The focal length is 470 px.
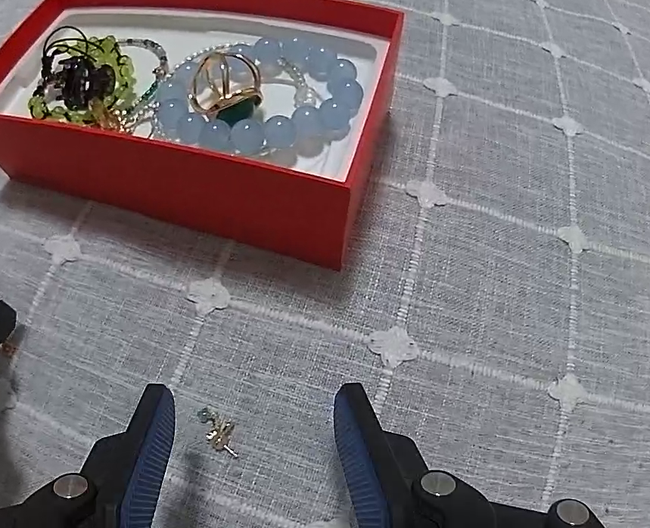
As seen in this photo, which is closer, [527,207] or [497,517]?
[497,517]

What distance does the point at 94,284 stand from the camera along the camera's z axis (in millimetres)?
176

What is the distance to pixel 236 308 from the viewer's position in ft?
0.570

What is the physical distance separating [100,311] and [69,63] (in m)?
0.106

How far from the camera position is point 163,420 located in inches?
4.26

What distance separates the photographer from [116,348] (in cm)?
16.4

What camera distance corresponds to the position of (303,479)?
14.4cm

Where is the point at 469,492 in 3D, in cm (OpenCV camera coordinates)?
(2.8, 4.2, 7.7)

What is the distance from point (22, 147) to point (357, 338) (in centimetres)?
16.1

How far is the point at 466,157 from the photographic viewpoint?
0.683ft

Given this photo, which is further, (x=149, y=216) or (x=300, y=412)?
(x=149, y=216)

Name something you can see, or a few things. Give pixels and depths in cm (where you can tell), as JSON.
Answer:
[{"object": "blue bead bracelet", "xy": [262, 107]}, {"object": "grey checked bedspread", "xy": [573, 144], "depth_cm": 21.5}, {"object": "red box", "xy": [194, 190], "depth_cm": 15.8}, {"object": "gold ring", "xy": [225, 81]}]

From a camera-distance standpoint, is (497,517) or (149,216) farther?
(149,216)

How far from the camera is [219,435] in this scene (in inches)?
5.95

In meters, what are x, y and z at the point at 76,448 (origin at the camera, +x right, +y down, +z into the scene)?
(-0.090, 0.069, 0.145)

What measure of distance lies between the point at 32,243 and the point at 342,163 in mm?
144

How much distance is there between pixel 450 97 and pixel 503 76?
1.71 inches

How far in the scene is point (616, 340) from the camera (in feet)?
0.550
